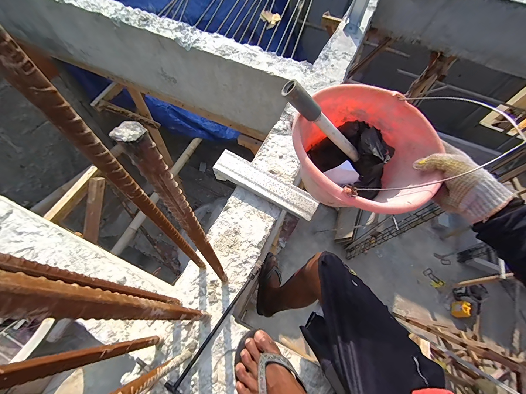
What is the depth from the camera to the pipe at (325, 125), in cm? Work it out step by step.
Opposite edges: (285, 84), (359, 158)
Actual span across the view ≈ 18.4 cm
Span in the image = √((359 - 285)² + (158 - 84)²) = 105 px
Focal length ≈ 220 px
Distance = focal length · actual span / span in the image = 220 · 18.4 / 105 = 38.6 cm
